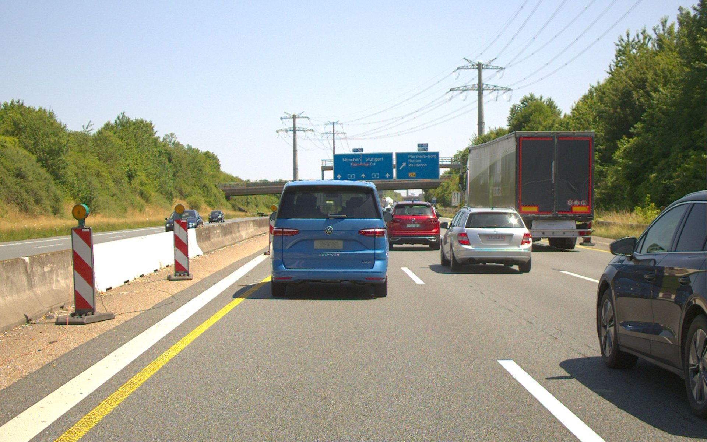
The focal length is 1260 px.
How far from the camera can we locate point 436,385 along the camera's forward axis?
10.7 meters

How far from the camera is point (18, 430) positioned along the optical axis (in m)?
8.33

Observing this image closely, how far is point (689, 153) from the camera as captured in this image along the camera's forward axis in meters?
65.6

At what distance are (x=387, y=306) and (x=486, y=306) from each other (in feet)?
4.81

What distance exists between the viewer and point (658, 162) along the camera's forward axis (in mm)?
68812

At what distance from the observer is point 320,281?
20.5m

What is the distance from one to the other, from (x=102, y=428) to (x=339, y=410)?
5.42 ft

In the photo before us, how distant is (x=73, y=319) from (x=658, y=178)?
188 ft

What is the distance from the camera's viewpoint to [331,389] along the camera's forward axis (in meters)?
10.4

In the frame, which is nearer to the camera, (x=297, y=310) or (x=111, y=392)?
(x=111, y=392)

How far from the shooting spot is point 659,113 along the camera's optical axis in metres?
75.6

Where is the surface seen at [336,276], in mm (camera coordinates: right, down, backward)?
(-235, 908, -19426)

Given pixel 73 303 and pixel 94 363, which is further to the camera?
pixel 73 303

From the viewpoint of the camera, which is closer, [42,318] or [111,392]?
[111,392]

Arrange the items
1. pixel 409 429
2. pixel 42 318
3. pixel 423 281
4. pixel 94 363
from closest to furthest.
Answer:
pixel 409 429 < pixel 94 363 < pixel 42 318 < pixel 423 281

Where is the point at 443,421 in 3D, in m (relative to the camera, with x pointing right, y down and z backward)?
(0.65, 1.42, -8.81)

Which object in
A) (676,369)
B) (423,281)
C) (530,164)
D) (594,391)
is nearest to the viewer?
(676,369)

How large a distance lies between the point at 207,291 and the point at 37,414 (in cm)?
1237

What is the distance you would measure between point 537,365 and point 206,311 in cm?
682

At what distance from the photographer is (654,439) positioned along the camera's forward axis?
8210 mm

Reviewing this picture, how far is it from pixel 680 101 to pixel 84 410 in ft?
209

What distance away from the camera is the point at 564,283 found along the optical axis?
24.0 m

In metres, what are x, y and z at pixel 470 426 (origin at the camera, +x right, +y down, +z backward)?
(0.81, 1.42, -8.59)
